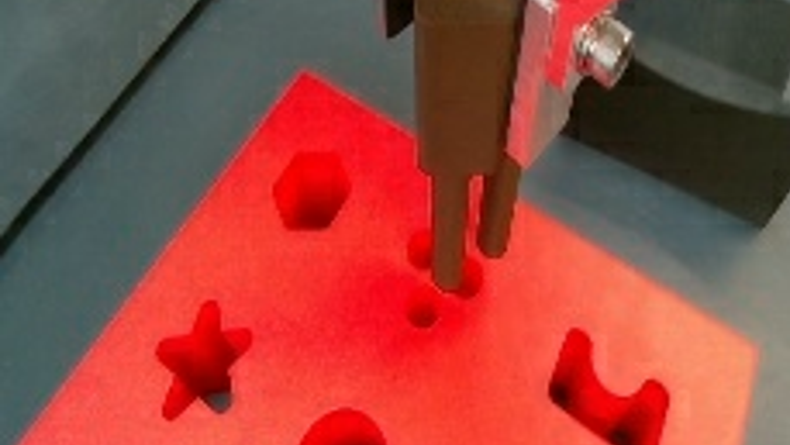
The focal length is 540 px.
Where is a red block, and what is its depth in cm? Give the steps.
Position in the image: (560, 432)
Opposite edges: (98, 343), (746, 343)
Span in the image = 746 - 98 = 648 px
Actual span ≈ 25.8 cm
Distance from the camera = focal length · actual span / span in the image = 540 · 25.8 / 648 = 21.5 cm
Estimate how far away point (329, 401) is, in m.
0.202
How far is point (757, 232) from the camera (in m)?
0.291
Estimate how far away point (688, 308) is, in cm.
21.8
